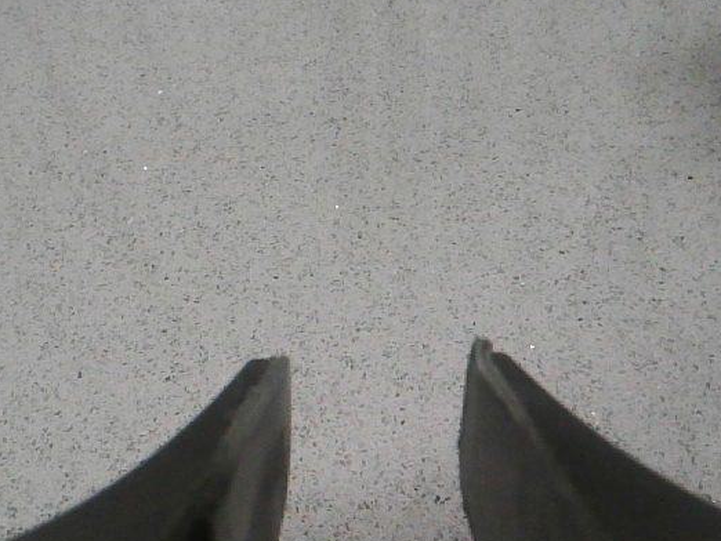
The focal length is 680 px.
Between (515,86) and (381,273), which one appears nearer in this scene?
(381,273)

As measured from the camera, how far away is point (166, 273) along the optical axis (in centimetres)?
40.2

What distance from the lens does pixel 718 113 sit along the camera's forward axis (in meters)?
0.43

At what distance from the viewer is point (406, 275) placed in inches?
15.15

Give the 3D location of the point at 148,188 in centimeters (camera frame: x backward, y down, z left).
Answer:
(-44.1, -5.3, 13.7)

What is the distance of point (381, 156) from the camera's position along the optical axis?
43.8 cm

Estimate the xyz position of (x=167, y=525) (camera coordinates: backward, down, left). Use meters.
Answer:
(-0.069, 0.025, 0.019)

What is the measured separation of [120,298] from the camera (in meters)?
0.40

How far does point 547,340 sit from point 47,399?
0.26 meters

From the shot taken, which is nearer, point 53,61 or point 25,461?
point 25,461

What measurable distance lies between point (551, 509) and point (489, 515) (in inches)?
1.03

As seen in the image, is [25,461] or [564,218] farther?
[564,218]

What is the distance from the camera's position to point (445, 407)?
1.112ft

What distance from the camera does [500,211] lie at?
0.40m

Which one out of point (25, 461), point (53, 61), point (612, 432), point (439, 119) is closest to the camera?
point (612, 432)

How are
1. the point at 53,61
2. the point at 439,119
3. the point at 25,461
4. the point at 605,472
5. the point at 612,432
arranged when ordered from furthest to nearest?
the point at 53,61
the point at 439,119
the point at 25,461
the point at 612,432
the point at 605,472

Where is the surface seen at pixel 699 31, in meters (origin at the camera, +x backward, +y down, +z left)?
(-0.476, -0.171, -0.242)

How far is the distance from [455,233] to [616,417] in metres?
0.13

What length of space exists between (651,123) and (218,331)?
0.30 metres

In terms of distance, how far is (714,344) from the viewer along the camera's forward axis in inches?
13.53

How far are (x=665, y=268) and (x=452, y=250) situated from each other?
11.6 cm

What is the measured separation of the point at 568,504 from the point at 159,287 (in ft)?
1.15

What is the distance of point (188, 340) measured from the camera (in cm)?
37.5
